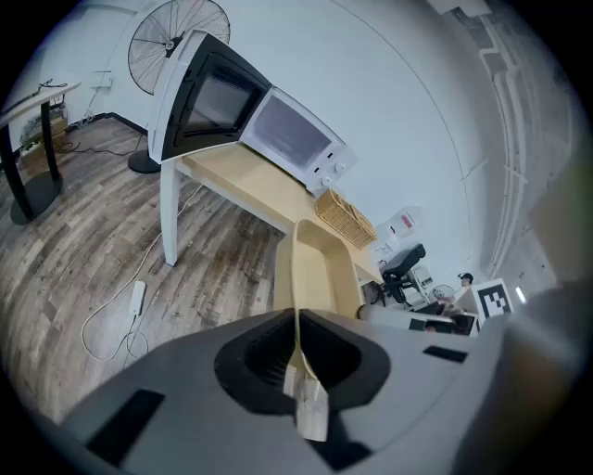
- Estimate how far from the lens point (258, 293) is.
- around 40.0 inches
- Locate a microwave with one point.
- (292, 139)
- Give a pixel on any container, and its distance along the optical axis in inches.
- (324, 270), 7.7 inches
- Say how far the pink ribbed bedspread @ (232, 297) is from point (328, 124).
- I can't answer that: there isn't a pink ribbed bedspread in the photo.
